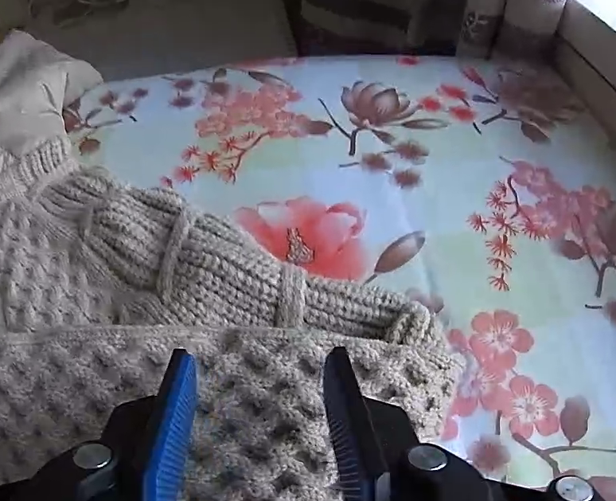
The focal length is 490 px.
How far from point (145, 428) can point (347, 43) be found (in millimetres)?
705

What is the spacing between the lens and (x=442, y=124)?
0.297 metres

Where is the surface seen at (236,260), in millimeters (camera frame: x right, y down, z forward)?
(-26, 4, 178)

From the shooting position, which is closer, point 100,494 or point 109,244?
point 100,494

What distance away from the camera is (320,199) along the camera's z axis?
0.825 ft

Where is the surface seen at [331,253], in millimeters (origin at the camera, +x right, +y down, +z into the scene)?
(11, 1, 229)

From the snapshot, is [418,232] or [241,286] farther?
[418,232]

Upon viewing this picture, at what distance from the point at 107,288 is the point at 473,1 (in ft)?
1.159

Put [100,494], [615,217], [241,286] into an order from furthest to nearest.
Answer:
[615,217] > [241,286] > [100,494]

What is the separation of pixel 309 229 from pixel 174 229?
70 millimetres

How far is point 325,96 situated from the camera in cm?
31.5

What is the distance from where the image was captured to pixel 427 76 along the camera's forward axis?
336mm

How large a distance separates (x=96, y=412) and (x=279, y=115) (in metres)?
0.220

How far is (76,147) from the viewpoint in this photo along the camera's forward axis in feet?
0.922

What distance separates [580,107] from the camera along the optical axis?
318 millimetres

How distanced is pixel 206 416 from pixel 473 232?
0.541 feet

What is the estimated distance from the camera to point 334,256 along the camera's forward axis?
22.8 cm

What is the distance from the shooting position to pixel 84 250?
0.643ft

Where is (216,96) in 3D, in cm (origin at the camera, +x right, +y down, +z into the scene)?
(-6.0, -10.3, 31.3)

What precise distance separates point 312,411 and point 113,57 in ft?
2.296

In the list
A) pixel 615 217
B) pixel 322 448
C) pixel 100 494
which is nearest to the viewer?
pixel 100 494

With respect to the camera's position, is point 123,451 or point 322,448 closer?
point 123,451

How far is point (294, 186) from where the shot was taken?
25.7 cm
